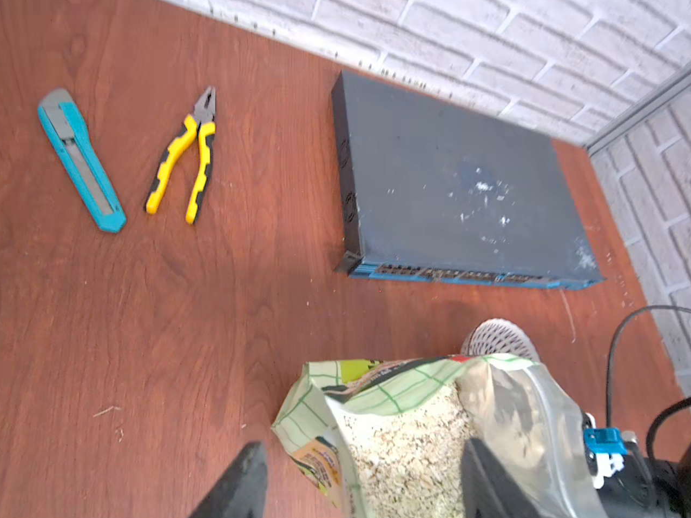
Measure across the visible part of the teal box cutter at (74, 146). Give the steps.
True size ~ 15.5 cm
Edge pixels: (49, 93), (115, 232)
Apparent size = sqrt((115 - 49)**2 + (232 - 93)**2) = 154 px
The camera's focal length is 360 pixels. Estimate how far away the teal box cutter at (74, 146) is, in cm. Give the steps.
Depth = focal length * true size / apparent size = 360 * 15.5 / 154 = 36.2 cm
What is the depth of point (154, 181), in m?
0.376
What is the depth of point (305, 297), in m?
0.410
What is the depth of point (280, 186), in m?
0.453
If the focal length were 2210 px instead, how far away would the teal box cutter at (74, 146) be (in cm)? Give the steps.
Depth = focal length * true size / apparent size = 2210 * 15.5 / 154 = 222.4 cm
